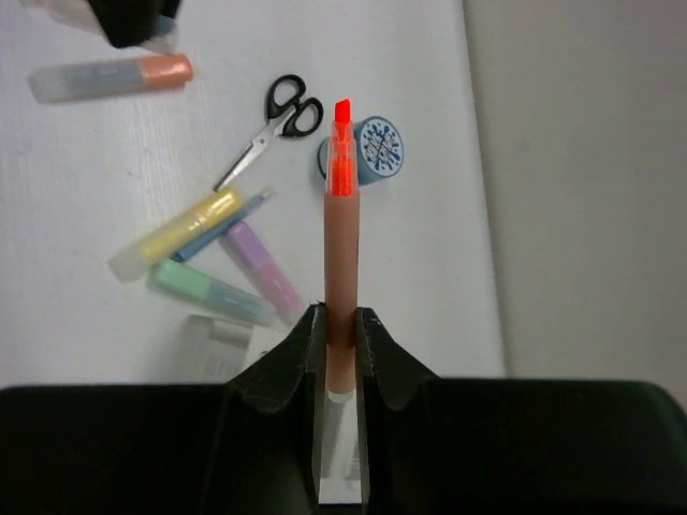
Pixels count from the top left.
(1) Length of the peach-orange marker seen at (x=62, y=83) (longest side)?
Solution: 12.1 centimeters.
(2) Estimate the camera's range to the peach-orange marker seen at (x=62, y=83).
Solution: 31.7 centimeters.
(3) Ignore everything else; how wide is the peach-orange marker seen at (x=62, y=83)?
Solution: 2.5 centimeters.
